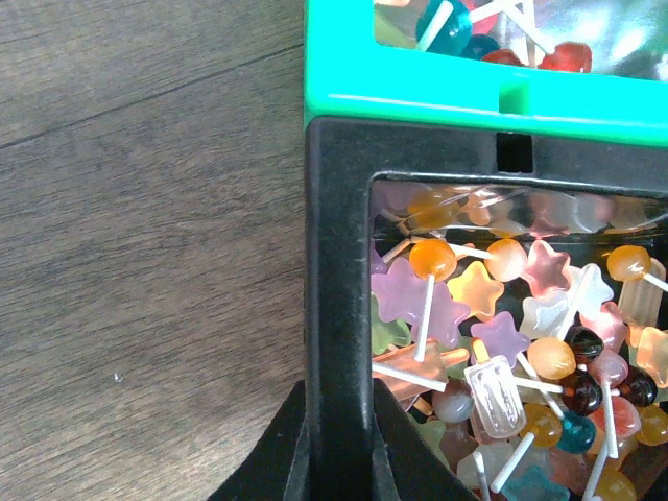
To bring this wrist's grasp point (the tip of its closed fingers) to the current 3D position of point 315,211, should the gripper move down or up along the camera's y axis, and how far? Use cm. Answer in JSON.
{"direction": "up", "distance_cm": 4.1}

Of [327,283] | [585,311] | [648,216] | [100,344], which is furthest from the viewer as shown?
[585,311]

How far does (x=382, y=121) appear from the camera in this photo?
0.215 feet

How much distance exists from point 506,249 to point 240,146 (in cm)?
9.8

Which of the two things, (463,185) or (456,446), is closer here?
(463,185)

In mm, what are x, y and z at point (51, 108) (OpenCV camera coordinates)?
(-89, -45, 125)

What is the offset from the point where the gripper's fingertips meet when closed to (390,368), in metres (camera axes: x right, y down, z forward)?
(0.015, 0.000, 0.030)

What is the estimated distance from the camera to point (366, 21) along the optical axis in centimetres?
6.5

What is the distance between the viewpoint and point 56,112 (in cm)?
12.5

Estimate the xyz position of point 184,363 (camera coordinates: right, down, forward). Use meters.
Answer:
(-0.049, 0.035, 0.129)

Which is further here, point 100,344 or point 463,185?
point 100,344

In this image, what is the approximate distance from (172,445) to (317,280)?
9.7 cm

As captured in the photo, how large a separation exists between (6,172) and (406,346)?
0.133 m

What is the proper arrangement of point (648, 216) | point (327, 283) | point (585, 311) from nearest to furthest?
point (327, 283) < point (648, 216) < point (585, 311)

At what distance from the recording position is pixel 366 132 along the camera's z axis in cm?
6.5

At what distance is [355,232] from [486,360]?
0.317 ft

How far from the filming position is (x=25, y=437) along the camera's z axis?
0.118 m

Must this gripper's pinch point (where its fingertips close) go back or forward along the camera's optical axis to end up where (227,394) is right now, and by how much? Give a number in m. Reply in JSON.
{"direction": "forward", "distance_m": 0.036}

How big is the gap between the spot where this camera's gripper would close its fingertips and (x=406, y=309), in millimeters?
44

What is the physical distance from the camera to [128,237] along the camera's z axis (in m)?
0.128

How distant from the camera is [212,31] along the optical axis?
0.137 m

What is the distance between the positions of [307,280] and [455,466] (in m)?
0.107

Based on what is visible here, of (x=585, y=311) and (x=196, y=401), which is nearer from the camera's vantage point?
(x=196, y=401)

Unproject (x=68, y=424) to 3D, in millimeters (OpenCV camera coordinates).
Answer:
(-81, 51, 121)

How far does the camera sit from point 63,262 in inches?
4.85

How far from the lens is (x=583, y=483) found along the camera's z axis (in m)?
0.142

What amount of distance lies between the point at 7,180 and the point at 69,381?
2.49 inches
